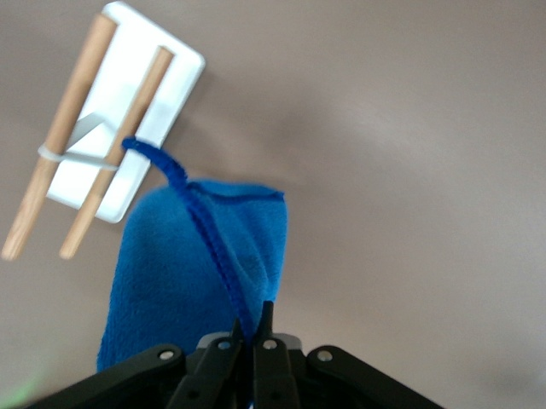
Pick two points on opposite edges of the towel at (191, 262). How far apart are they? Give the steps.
True span ~ 9.1 cm
Edges: (119, 254), (281, 273)
Span in pixels = sqrt((281 - 119)**2 + (273 - 254)**2) = 163 px
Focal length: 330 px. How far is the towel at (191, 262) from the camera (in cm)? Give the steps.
Depth = focal length * true span / span in pixels = 330 * 9.1 / 163 = 18.4 cm
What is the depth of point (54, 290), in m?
0.474
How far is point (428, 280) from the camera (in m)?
0.592
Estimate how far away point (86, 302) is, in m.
0.492
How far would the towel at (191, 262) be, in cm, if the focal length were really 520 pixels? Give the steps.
Depth = focal length * true span / span in pixels = 520 * 9.1 / 163 = 29.0 cm
